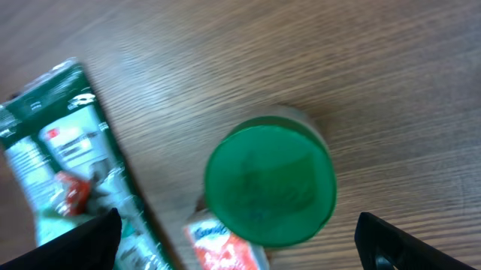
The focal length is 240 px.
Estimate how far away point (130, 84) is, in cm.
21.7
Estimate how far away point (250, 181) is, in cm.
11.9
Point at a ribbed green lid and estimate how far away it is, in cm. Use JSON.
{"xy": [271, 177], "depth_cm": 11.6}
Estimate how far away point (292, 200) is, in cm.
11.7
